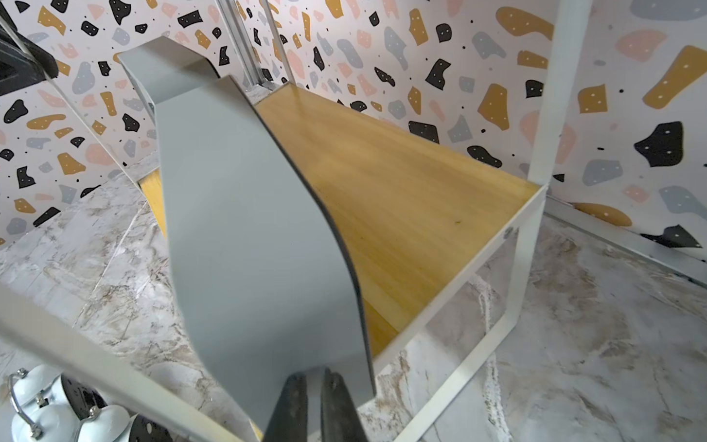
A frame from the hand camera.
1. What's the depth to pixel column 298, row 31? Answer in a sentence.
Its depth is about 60.3 centimetres.
2. Could you figure out which of pixel column 410, row 166 and pixel column 48, row 47 is farther away? Answer in a sentence.
Pixel column 48, row 47 is farther.
3. Could you estimate how far pixel column 51, row 278 is from the camera? Tell me briefly.
Estimated at 49.3 centimetres.
4. Does the camera see pixel column 22, row 184 from a shorter distance than pixel column 613, row 222?
Nope.
5. Based on this photo, what's the distance between pixel column 565, row 366 and pixel column 51, row 278? Tell me briefly.
Roughly 70.5 centimetres in a straight line.
6. From where this photo was taken, how far away is pixel column 565, row 366? Tell me briefly.
Roughly 29.3 centimetres from the viewpoint.
